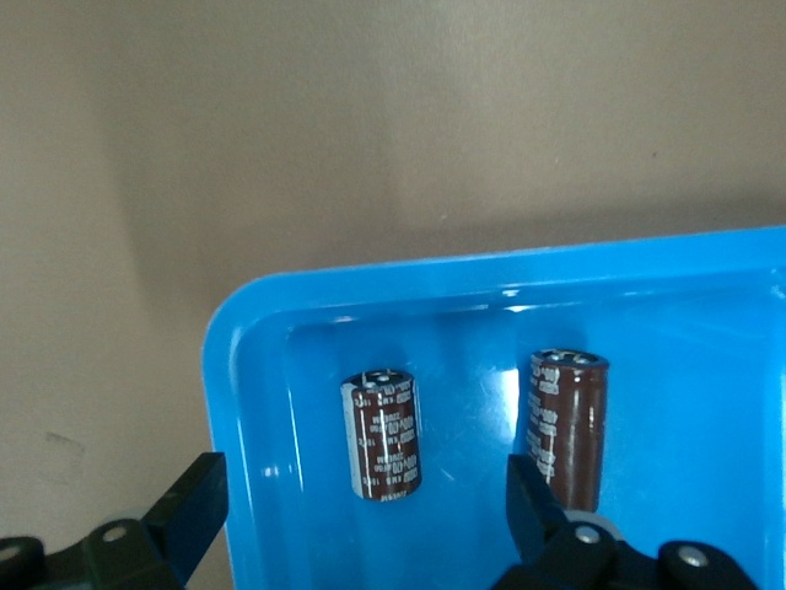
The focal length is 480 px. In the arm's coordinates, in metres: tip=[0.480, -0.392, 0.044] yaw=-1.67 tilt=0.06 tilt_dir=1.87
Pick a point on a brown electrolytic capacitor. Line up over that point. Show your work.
Brown electrolytic capacitor: at (566, 424)
Where the gripper would land: (372, 456)
Gap right in the image: about 0.073 m
Gap up in the image: about 0.012 m
Image right, in the arm's axes = (cos(yaw), sin(yaw)) = (cos(-1.67), sin(-1.67)) = (-0.099, -0.995)
Image up, in the arm's axes = (-sin(yaw), cos(yaw)) = (0.995, -0.099)
Move = gap right * image right + gap up * image up = 0.073 * (-0.099, -0.995) + 0.012 * (0.995, -0.099) = (0.005, -0.074) m
Goal = tip + move = (0.480, -0.392) + (0.005, -0.074) = (0.485, -0.466) m
Length of the move = sqrt(0.005^2 + (-0.074)^2) = 0.074 m
Already lined up (within 0.02 m)? 0.074 >= 0.02, so no
